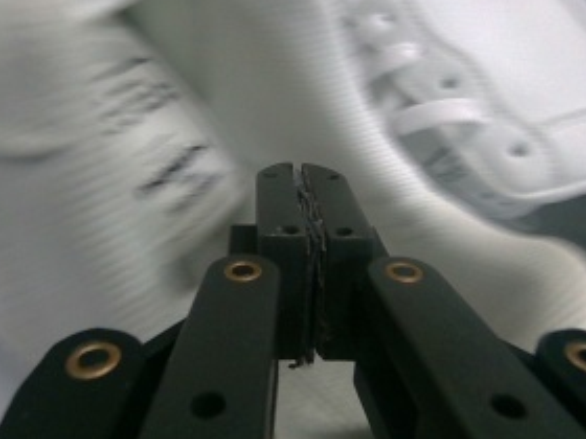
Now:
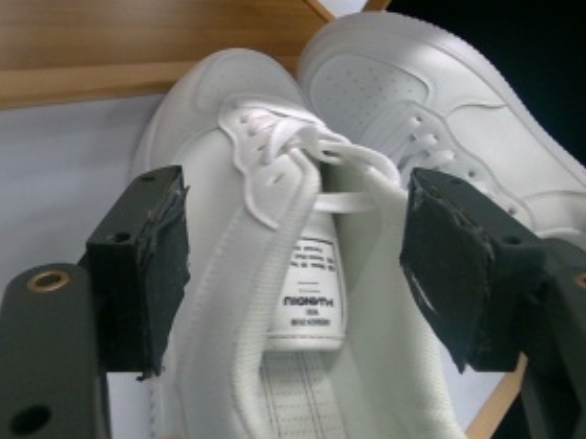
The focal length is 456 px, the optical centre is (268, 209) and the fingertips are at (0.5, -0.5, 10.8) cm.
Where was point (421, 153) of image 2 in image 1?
[363, 50]
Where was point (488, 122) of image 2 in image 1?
out of view
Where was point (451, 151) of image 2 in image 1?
[414, 44]
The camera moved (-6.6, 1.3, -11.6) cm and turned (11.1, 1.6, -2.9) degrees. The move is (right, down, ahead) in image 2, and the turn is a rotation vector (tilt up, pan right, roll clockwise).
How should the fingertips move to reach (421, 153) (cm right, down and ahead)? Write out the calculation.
Match in image 1: (363, 50)
Lens distortion: small
With the camera's turn undone = (363, 50) rotated by (-11.1, -1.6, 2.9) degrees = (351, 149)
Disparity in x = 351 - 421 = -70 px
Pixels from centre = 351 - 268 = 83 px
Depth = (focal length × move right - pixels from centre × move ahead) / disparity = (456 × (-6.6) - 83 × (-11.6)) / (-70) = (-3009.6 - (-962.8)) / (-70) = -2046.8 / (-70) = 29.2 cm
Right of the camera = (x - centre x) × depth / focal length = (421 - 268) × 29.2 / 456 = 9.8 cm
Down from the camera = (y - centre y) × depth / focal length = (153 - 209) × 29.2 / 456 = -3.6 cm
From the fingertips = (right, down, depth) - fingertips = (9.8, -3.6, 29.2) - (0.5, -0.5, 10.8) = (9.3, -3.1, 18.4) cm
Between the fingers? no
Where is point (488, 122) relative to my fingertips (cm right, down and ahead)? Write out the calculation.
Match in image 1: out of view, so can't triangulate
Estimated depth ≈ 28.8 cm
Right of the camera = (x - centre x) × depth / focal length = (488 - 268) × 28.8 / 456 = 13.9 cm
Down from the camera = (y - centre y) × depth / focal length = (122 - 209) × 28.8 / 456 = -5.5 cm
From the fingertips = (right, down, depth) - fingertips = (13.9, -5.5, 28.8) - (0.5, -0.5, 10.8) = (13.4, -5.0, 18.0) cm
Between the fingers? no
